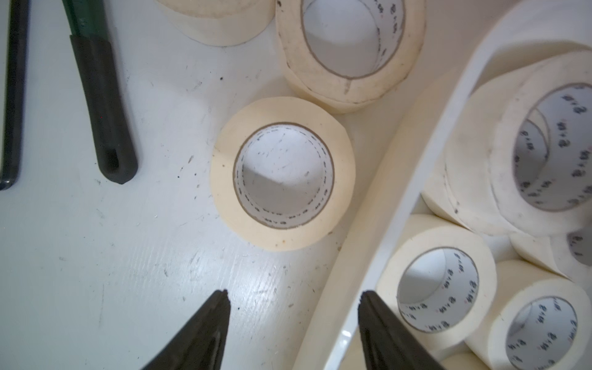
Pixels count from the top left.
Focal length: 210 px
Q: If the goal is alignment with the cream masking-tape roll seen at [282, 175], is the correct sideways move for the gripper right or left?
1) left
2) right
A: 1) left
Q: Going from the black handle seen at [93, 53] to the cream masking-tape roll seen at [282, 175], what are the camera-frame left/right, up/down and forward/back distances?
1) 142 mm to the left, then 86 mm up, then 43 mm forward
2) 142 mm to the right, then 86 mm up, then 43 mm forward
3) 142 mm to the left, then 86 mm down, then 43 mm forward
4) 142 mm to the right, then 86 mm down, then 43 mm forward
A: 4) 142 mm to the right, then 86 mm down, then 43 mm forward
